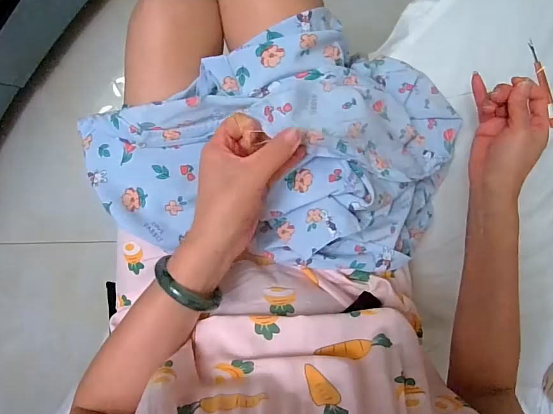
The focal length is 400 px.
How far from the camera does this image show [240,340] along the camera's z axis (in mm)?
347

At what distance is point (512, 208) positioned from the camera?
32.6 centimetres

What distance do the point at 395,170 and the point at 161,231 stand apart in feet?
0.800

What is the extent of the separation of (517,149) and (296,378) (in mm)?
290

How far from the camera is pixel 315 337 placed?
1.137 feet

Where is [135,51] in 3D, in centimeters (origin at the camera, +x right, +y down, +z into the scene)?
(-14.4, -16.3, 36.7)

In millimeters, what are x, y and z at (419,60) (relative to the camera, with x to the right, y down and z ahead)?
(181, -186, 450)

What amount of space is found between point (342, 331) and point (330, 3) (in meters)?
0.748

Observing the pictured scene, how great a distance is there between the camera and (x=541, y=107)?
1.030ft

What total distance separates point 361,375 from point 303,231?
14.9cm

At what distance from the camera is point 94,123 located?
362mm

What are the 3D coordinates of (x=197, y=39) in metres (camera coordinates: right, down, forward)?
(-0.075, -0.164, 0.356)

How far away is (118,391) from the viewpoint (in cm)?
31.1

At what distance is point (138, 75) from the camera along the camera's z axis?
370 millimetres

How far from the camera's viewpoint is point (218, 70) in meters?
0.365

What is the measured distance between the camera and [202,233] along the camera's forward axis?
31.4 cm
